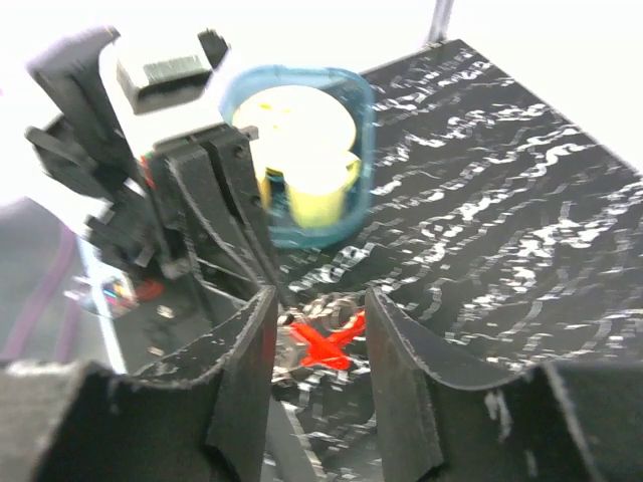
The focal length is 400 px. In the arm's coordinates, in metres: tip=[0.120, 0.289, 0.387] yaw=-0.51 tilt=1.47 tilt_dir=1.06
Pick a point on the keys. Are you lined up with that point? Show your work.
Keys: at (324, 346)
Going straight down, the gripper lands at: (334, 443)
Error right in the picture ~ -0.002 m
Error up in the picture ~ 0.018 m
Picture right, in the arm's axes = (cos(yaw), sin(yaw)) = (cos(-0.51), sin(-0.51)) = (0.873, -0.488)
Picture up, in the arm's axes = (-sin(yaw), cos(yaw)) = (0.488, 0.873)
Move = error right * picture right + error up * picture up = -0.002 * (0.873, -0.488) + 0.018 * (0.488, 0.873) = (0.007, 0.017) m
New position = tip + move = (0.120, 0.289) + (0.007, 0.017) = (0.127, 0.306) m
Length of the move = sqrt(0.007**2 + 0.017**2) = 0.018 m
Lined up (within 0.02 m)? 0.018 < 0.02, so yes
